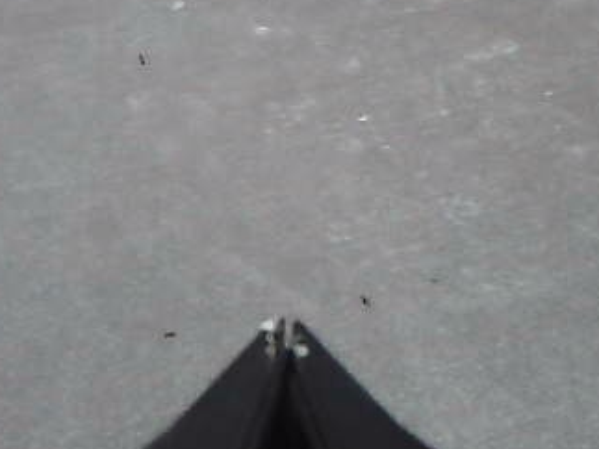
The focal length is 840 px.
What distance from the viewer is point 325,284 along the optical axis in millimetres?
323

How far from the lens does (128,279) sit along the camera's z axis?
0.34 metres

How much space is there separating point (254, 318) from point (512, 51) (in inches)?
9.46

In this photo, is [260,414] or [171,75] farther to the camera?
[171,75]

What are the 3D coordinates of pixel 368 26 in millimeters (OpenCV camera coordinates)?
(42, -121, 509)

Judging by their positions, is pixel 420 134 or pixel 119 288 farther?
pixel 420 134

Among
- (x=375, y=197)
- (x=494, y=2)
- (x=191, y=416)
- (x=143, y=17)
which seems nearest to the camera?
(x=191, y=416)

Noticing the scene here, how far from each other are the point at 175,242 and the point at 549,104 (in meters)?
0.20

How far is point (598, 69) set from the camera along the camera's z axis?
435 mm

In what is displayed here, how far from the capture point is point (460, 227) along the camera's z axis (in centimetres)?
34.3

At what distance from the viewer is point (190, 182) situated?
1.282 feet

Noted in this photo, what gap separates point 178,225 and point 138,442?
115 mm

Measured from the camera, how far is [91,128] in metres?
0.44

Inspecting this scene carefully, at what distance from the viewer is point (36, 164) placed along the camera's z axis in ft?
1.37

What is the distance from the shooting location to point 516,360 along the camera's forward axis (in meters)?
0.28

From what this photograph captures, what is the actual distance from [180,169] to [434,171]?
12.0 centimetres

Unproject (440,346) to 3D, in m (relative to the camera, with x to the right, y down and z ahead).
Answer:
(0.048, 0.042, 0.292)

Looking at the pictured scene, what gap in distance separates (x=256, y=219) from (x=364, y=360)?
0.314 feet

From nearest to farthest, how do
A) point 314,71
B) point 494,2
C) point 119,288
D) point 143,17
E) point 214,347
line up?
point 214,347, point 119,288, point 314,71, point 494,2, point 143,17

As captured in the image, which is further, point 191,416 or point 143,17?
point 143,17

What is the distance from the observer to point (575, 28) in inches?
18.76

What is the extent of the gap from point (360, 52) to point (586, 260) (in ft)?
0.69

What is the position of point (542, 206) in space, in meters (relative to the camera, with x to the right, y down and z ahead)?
(0.100, -0.007, 0.348)
